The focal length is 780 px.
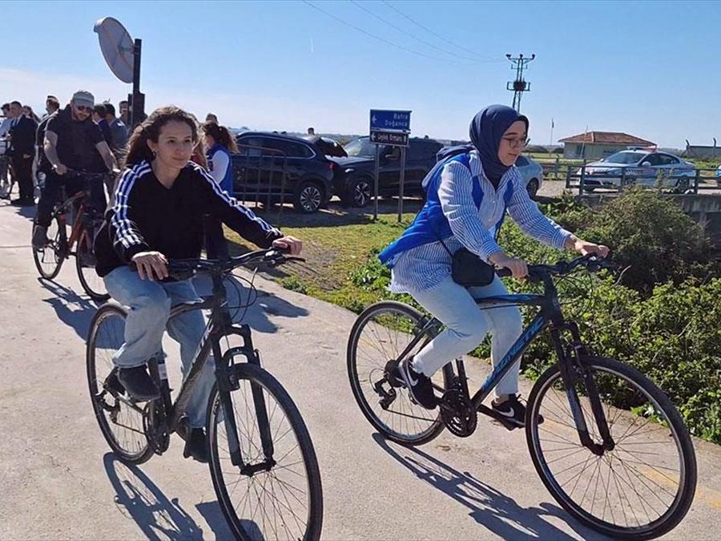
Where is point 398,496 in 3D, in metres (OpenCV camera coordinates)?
(0.18, 1.11, 3.86)

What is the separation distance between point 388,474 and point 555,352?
1.10 metres

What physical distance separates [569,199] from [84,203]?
738 inches

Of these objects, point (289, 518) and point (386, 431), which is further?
point (386, 431)

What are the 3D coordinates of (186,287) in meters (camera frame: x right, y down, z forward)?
(-0.82, 0.08, 3.67)

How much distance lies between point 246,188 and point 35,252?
7918 mm

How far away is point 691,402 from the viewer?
5.33 meters

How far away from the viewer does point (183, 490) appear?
3.78 metres

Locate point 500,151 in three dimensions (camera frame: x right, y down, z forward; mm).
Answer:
(687, -588, 3910)

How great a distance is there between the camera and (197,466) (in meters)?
4.04

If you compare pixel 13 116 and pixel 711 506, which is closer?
pixel 711 506

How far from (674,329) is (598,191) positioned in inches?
806

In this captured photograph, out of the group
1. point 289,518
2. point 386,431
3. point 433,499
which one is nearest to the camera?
point 289,518

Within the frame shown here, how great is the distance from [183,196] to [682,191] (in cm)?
2799

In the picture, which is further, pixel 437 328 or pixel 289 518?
pixel 437 328

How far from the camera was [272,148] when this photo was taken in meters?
16.2

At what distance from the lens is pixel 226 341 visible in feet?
11.1

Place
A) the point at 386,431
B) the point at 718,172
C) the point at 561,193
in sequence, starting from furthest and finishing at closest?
the point at 718,172 → the point at 561,193 → the point at 386,431

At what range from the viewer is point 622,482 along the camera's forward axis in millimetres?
3894

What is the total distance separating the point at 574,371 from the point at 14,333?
179 inches

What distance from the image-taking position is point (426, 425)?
447cm

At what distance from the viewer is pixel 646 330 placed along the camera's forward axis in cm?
645

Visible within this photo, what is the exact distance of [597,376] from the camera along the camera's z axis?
153 inches
